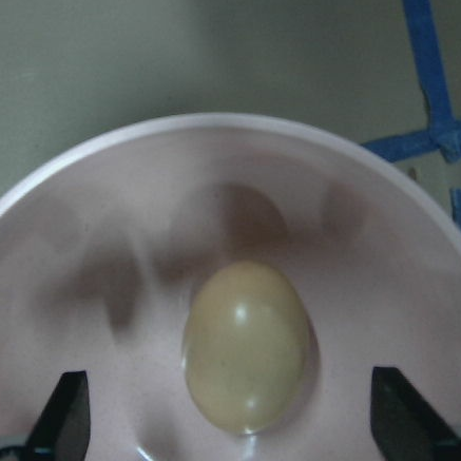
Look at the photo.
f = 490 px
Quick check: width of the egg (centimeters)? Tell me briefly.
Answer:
The egg measures 3.9 centimetres across.
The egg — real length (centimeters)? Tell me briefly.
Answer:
The physical length of the egg comes to roughly 5.6 centimetres.
